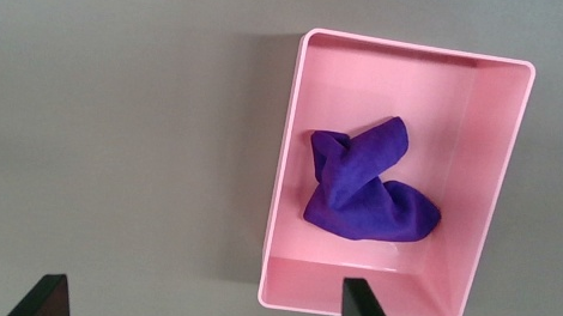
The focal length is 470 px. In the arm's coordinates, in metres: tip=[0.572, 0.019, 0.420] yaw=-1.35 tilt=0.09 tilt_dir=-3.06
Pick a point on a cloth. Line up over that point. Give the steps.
Cloth: at (368, 190)
Spot straight below the gripper: (233, 96)
Gap right in the picture ≈ 0.164 m
Gap up in the picture ≈ -0.112 m
Picture right, in the arm's axes = (cos(yaw), sin(yaw)) = (cos(-1.35), sin(-1.35)) = (0.219, -0.976)
Picture up, in the arm's axes = (-sin(yaw), cos(yaw)) = (0.976, 0.219)
Move = gap right * picture right + gap up * picture up = 0.164 * (0.219, -0.976) + (-0.112) * (0.976, 0.219) = (-0.073, -0.185) m
Target = tip + move = (0.572, 0.019) + (-0.073, -0.185) = (0.499, -0.166) m
Length of the move = sqrt((-0.073)^2 + (-0.185)^2) = 0.199 m
Lined up to begin with (within 0.02 m)? 0.199 >= 0.02, so no
